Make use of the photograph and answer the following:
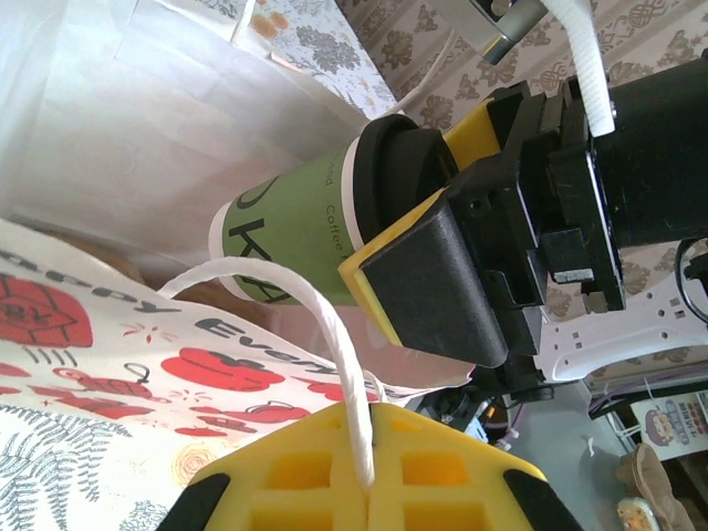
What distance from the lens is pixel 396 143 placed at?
18.1 cm

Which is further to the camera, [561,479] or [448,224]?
[561,479]

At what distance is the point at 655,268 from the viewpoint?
2.226 ft

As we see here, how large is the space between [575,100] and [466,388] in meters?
0.498

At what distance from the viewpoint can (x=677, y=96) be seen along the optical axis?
0.413 feet

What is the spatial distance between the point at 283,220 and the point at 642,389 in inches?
32.00

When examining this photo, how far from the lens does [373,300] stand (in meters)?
0.149

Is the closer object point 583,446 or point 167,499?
point 167,499

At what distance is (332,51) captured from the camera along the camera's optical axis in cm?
70.3

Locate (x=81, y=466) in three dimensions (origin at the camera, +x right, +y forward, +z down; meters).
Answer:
(-0.198, 0.305, 0.143)

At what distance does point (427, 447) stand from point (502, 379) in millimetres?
519

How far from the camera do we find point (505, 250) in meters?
0.126

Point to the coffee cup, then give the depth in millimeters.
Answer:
(292, 238), 190 millimeters

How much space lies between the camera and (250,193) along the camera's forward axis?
22.1 cm

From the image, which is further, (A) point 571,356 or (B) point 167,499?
(A) point 571,356

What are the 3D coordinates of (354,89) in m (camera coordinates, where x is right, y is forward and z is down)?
(-0.005, 0.702, -0.289)

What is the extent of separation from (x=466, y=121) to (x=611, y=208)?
89mm

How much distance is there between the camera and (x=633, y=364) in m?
0.763
